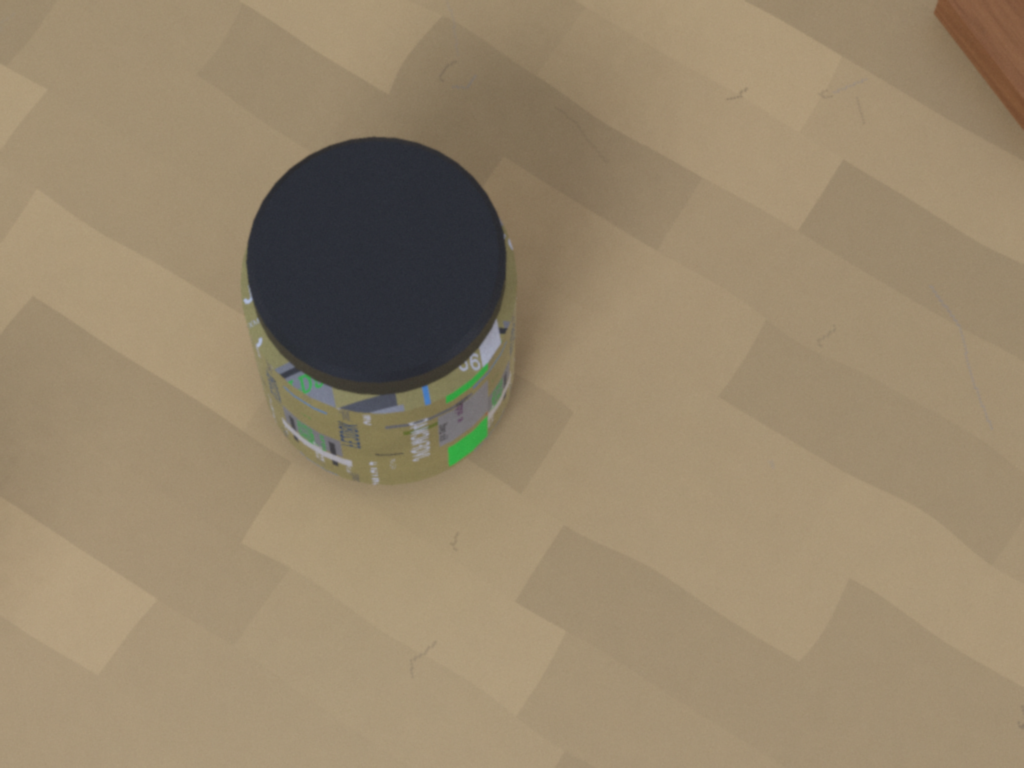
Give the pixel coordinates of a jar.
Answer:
(381, 309)

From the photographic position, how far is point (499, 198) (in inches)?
33.81

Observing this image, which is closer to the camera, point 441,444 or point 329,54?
point 441,444

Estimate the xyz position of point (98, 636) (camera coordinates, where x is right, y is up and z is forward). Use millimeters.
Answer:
(-115, -71, 820)

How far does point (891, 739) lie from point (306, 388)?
194mm

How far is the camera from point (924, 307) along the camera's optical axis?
33.47 inches

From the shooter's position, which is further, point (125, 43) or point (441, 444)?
point (125, 43)

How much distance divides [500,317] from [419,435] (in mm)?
43

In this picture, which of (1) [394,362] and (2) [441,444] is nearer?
(1) [394,362]

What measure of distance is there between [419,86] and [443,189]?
0.396 feet

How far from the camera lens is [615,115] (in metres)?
0.87

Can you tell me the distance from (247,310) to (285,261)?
0.075ft

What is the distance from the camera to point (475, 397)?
0.78 meters

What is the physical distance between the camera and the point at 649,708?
2.676ft

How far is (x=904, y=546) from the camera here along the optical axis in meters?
0.83

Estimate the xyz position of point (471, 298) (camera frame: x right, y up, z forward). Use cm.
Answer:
(-1.0, 2.2, 74.6)

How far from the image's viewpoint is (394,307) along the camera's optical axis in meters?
0.74

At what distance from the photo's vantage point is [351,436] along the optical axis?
0.78m
